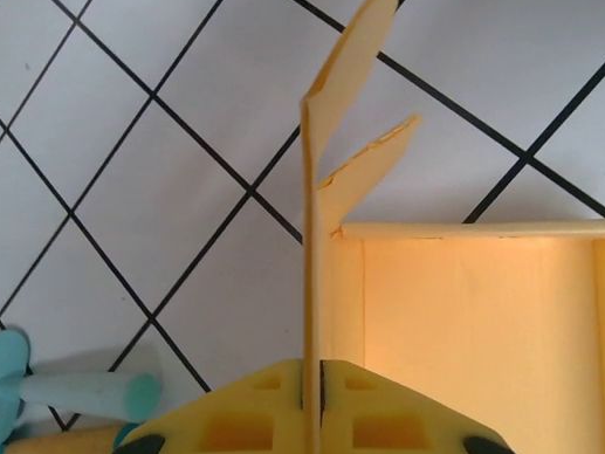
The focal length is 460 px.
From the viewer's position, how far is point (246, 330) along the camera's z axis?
0.835 ft

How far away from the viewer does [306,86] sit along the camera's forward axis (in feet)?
0.83

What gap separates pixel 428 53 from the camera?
0.23 m

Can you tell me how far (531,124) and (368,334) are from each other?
122 mm

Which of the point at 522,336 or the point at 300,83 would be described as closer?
the point at 522,336

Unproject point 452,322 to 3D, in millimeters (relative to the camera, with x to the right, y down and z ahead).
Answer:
(68, 43, 209)

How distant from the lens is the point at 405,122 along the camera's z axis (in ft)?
0.74

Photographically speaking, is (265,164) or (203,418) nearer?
(203,418)

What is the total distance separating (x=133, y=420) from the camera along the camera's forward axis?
25.5 cm

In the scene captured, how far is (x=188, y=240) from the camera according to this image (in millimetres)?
275

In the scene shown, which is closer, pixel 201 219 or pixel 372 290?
pixel 372 290

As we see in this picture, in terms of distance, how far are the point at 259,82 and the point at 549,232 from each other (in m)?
0.17

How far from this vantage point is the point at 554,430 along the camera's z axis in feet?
0.62

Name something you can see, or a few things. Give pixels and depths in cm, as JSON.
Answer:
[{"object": "yellow folded paper box", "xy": [474, 330], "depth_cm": 20.5}, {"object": "white black-gridded tabletop", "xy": [170, 200], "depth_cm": 28.3}]

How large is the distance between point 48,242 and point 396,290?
9.62 inches

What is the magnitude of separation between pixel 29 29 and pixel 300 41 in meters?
0.23

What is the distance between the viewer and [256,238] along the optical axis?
0.26m

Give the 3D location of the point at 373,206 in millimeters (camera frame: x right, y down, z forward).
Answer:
(36, -10, 232)
